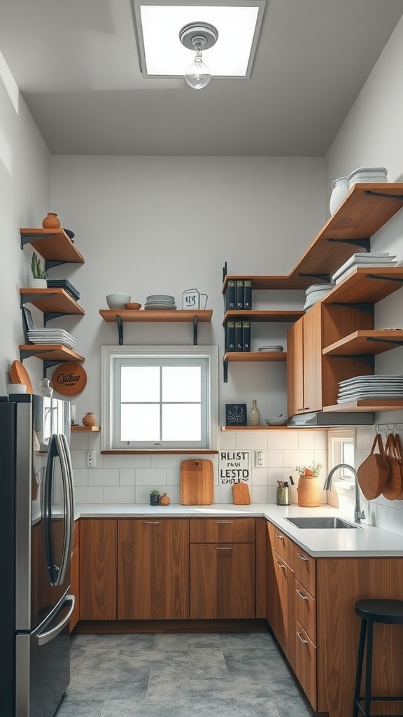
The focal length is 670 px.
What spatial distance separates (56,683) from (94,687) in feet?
1.50

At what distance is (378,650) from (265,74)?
10.00 feet

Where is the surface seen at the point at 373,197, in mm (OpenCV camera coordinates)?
(773, -723, 3035)

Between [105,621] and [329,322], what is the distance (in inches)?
94.5

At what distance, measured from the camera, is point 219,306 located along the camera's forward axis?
16.2ft

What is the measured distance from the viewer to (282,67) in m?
3.79

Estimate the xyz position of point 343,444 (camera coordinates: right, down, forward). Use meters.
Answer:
(0.95, 0.57, 4.51)

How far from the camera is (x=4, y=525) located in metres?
2.57

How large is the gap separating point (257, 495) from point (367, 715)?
7.23ft

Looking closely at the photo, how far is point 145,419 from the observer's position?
4.90 metres

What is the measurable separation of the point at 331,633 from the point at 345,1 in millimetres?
2892

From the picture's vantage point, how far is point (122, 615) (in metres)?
4.23

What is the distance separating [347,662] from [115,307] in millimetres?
2715

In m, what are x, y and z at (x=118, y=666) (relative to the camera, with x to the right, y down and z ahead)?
(-0.46, 1.69, 3.71)

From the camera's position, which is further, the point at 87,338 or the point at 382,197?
the point at 87,338

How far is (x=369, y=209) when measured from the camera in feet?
10.5

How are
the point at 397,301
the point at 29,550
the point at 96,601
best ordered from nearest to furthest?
the point at 29,550
the point at 397,301
the point at 96,601

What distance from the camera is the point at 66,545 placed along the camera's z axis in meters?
3.00

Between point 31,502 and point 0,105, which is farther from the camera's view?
point 0,105

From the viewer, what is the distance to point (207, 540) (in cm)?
427

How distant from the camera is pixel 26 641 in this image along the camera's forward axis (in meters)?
2.56

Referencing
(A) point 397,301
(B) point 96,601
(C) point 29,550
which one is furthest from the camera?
(B) point 96,601

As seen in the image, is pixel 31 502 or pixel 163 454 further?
pixel 163 454
